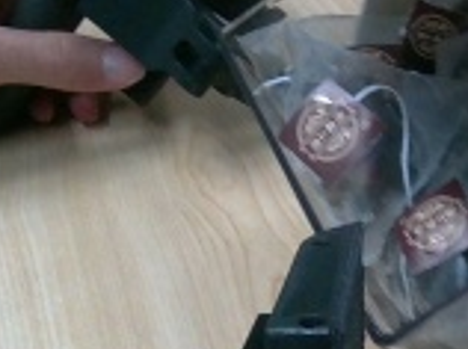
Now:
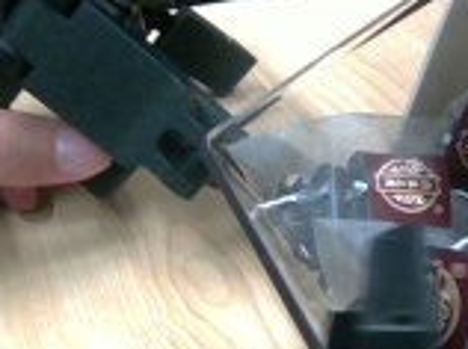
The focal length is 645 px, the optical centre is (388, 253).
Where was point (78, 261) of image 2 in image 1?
[120, 157]
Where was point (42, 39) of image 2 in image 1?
out of view
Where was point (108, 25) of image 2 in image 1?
out of view
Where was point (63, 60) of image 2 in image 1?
out of view
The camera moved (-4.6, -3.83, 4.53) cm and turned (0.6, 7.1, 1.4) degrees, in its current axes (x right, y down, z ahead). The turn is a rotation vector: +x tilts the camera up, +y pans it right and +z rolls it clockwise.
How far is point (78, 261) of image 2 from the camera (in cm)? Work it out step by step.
Match in image 1: (120, 157)
Lens distortion: small
Corrected for the turn = (120, 157) rotated by (-0.6, -7.1, -1.4) degrees = (19, 166)
Disparity in y = 166 - 261 = -95 px
Pixels from centre = 166 - 253 = -87 px
Depth = (focal length * move down - pixels from centre * move ahead) / disparity = (645 * (-3.83) - (-87) * 4.53) / (-95) = (-2470.35 - (-394.11)) / (-95) = -2076.24 / (-95) = 21.9 cm
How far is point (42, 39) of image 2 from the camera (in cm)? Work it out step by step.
Match in image 1: out of view, so can't triangulate
Estimated depth ≈ 16.5 cm
